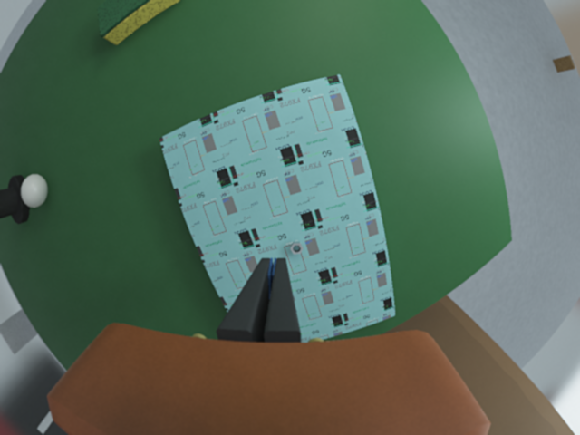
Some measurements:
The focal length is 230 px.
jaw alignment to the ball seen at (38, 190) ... Left: 341 millimeters, up: 63 millimeters
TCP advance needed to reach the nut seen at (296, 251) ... 45 millimeters
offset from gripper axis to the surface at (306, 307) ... Right: 27 millimeters, down: 67 millimeters
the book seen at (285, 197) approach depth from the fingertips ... 49 millimeters
